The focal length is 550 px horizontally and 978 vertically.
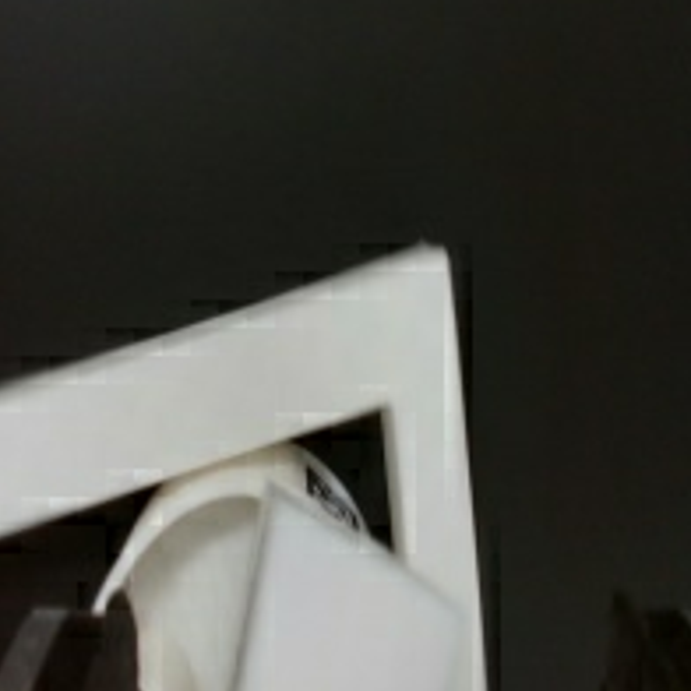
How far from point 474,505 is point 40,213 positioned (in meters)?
0.151

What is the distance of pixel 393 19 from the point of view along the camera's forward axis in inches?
7.04

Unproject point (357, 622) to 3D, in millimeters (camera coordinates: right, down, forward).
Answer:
(2, 27, 97)

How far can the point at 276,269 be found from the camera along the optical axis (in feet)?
0.593

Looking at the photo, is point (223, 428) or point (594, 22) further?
point (594, 22)

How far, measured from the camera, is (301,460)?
0.173 metres

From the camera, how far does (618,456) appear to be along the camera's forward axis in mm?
197

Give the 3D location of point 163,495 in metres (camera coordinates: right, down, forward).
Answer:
(-0.052, 0.024, 0.157)

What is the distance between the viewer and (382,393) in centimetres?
15.7

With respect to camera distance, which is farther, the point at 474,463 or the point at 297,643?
the point at 474,463

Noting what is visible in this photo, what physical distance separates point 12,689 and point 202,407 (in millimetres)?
87

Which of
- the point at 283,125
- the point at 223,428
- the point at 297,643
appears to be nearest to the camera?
the point at 297,643

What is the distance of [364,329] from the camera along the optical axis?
0.510 feet

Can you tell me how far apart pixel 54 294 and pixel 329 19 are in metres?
0.100

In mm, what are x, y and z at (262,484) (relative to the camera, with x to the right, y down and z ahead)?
(-23, 22, 155)

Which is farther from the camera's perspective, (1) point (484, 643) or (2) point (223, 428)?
(1) point (484, 643)

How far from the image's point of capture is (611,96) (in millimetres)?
187

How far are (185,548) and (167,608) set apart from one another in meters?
0.012

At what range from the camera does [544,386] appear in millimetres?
192

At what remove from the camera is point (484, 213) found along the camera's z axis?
0.610ft

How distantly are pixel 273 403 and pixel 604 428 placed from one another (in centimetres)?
11.8

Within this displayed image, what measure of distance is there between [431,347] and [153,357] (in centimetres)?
7.7

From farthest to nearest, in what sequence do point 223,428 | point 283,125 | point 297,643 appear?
point 283,125
point 223,428
point 297,643
